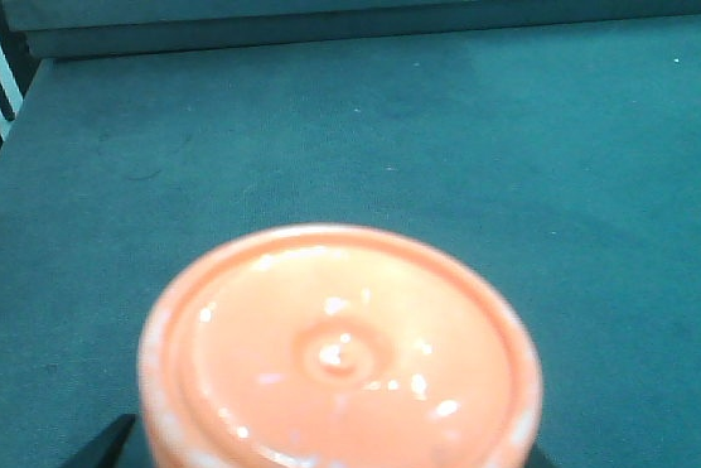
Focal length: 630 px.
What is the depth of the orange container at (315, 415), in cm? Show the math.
Physical size ≈ 4.8 cm
Edges: (144, 415), (538, 415)
Size in pixels = 538 - 144 = 394 px
Distance from the camera = focal length · physical size / size in pixels = 630 · 4.8 / 394 = 7.7 cm
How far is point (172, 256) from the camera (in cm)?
58.6
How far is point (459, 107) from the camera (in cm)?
72.8
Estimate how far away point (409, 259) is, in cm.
9.2
